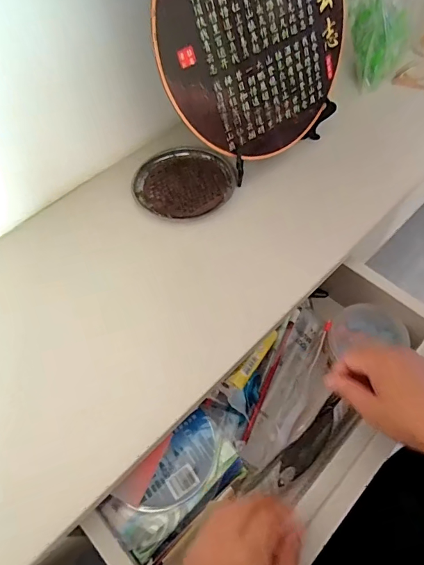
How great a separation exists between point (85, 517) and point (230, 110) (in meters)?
0.497

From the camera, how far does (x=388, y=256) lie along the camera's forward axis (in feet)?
3.551

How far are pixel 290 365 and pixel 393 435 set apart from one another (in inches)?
9.30

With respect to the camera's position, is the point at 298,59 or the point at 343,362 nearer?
the point at 343,362

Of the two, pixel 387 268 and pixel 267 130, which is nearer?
pixel 267 130

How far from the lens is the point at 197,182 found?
1.947 feet

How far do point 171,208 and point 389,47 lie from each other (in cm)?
51.0

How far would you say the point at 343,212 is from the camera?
2.634 feet

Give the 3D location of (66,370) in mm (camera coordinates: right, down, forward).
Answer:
(-202, 123, 543)

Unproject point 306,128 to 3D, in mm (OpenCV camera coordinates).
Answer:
(147, -240, 607)

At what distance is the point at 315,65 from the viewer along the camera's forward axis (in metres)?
0.569

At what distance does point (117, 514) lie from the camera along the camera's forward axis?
16.57 inches

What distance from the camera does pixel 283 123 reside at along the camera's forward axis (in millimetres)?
569

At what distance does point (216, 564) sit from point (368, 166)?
0.748 m

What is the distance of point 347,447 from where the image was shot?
1.435 ft

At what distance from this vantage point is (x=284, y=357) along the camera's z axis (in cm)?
55.6

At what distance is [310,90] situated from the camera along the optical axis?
1.899ft

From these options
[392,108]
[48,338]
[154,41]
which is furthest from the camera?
[392,108]

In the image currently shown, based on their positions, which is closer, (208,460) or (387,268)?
(208,460)

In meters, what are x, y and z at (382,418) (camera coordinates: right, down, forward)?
(0.147, 0.117, 0.337)

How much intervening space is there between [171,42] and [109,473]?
1.730 ft

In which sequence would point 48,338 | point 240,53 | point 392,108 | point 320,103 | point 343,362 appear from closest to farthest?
point 343,362, point 240,53, point 48,338, point 320,103, point 392,108

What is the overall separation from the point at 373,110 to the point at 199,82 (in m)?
0.453
